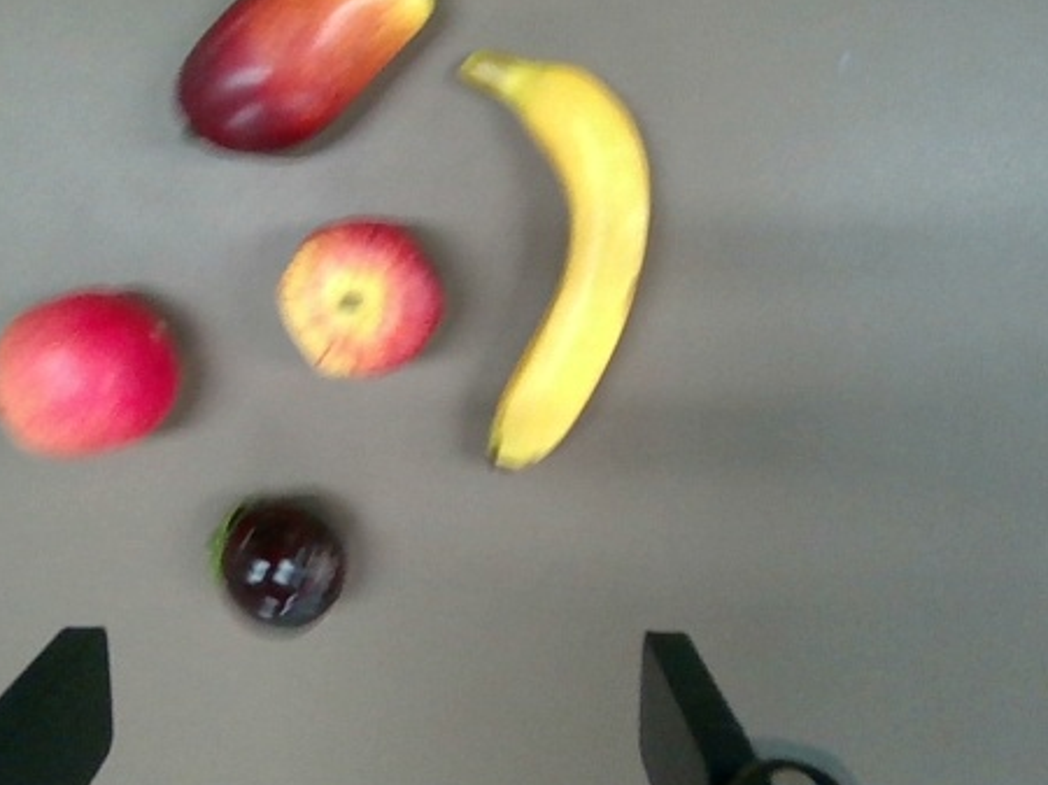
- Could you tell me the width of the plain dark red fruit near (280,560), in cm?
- Maybe 5.7 centimeters.
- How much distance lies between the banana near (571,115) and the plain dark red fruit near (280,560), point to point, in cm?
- ~23.6 centimeters
